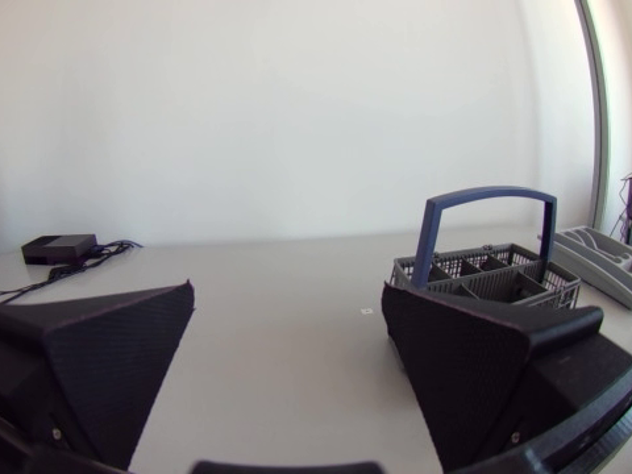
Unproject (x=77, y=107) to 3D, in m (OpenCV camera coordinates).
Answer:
(-0.701, -0.375, 0.610)

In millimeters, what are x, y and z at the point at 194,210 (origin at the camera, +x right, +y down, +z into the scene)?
(-330, -71, 762)

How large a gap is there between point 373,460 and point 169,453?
0.189 meters

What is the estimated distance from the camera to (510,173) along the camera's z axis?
0.873 m

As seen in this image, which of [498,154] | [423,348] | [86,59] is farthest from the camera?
[498,154]

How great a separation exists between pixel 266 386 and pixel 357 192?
60.6 centimetres

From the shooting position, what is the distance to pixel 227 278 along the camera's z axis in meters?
0.588

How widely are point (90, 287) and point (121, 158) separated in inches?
15.17

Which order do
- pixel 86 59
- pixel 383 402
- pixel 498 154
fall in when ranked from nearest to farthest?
pixel 383 402
pixel 86 59
pixel 498 154

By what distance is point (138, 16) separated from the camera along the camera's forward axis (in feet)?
1.843

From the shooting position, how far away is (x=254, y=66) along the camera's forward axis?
2.206 feet

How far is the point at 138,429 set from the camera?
59mm

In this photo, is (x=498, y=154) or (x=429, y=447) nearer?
(x=429, y=447)

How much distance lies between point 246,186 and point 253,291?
0.335m

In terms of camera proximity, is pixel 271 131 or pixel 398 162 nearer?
pixel 271 131

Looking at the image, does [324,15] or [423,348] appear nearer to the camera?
[423,348]

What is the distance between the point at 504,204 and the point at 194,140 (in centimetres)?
102.2

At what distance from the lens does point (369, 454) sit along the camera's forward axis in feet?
0.723

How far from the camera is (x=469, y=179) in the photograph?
2.802 feet

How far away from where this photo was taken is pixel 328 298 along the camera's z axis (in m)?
0.516

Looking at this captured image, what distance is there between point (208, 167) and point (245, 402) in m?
0.614

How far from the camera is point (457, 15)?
68.7 centimetres

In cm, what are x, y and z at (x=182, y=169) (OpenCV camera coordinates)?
(-35.5, -17.8, 72.4)
